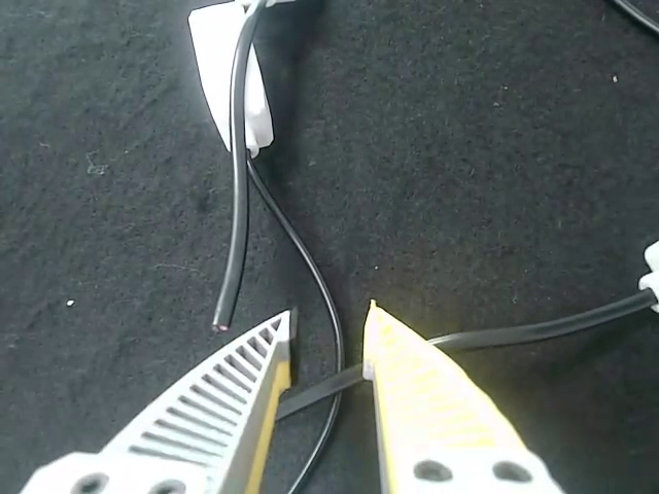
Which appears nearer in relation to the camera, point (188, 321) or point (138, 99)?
point (188, 321)

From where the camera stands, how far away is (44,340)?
0.164 meters

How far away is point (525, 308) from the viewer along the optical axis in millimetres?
145

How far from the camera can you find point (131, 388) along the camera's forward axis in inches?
6.06

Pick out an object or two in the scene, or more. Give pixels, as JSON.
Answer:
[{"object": "black cord", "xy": [516, 328]}]

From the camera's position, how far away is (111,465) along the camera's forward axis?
0.070 metres

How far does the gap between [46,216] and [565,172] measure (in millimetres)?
187

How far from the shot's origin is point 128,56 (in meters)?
0.198

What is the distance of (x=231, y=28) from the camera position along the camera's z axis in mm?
163

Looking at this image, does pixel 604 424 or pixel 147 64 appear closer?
pixel 604 424

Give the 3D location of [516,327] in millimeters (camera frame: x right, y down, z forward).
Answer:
(60, 26, 141)

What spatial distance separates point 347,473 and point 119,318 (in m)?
0.091

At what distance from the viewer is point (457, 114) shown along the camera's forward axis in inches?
6.63

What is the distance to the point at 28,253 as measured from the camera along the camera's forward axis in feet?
0.574

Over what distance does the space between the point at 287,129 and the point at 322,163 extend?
0.020 metres

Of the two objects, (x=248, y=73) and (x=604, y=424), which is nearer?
(x=604, y=424)

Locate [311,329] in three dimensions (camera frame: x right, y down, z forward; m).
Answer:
(-0.002, 0.029, 0.151)

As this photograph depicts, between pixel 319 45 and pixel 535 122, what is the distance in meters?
0.086
